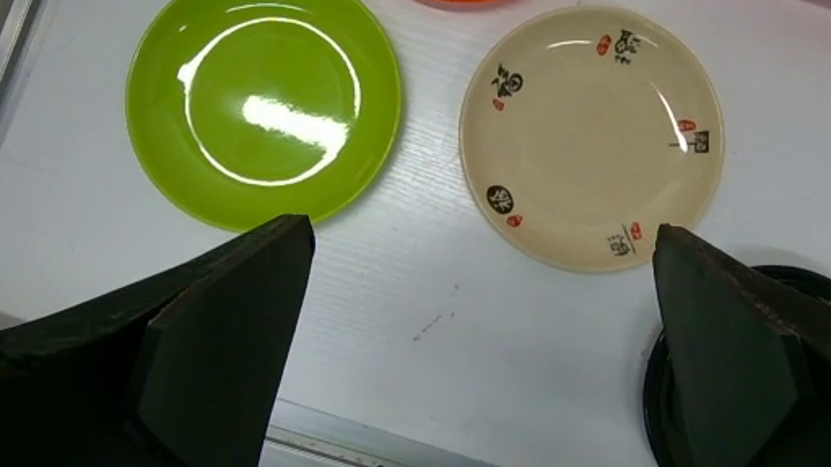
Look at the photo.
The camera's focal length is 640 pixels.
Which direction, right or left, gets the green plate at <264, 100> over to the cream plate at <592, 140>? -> right
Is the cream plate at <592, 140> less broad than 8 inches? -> yep
